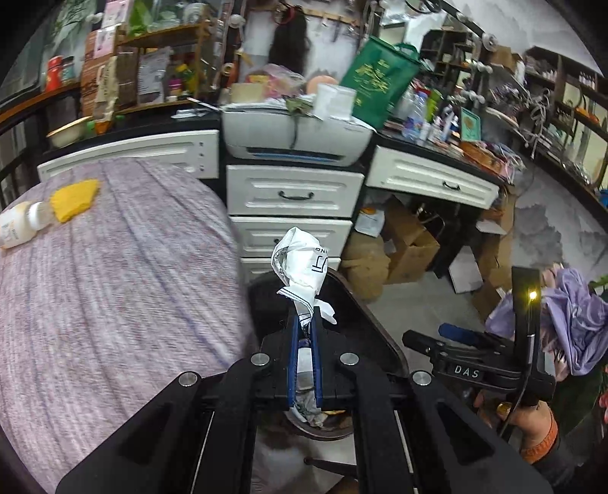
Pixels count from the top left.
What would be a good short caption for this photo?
Gripper dropping rubbish into a bin
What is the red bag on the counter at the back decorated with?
The bag is green, with gold decoration.
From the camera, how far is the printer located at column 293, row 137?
549 millimetres.
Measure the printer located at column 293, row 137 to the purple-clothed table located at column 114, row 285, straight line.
532 millimetres.
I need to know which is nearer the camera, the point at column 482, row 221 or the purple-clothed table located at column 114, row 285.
The purple-clothed table located at column 114, row 285.
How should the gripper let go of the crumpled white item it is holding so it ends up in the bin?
Keep it centred over the bin's opening, lower it a little, then open the jaws so it drops inside.
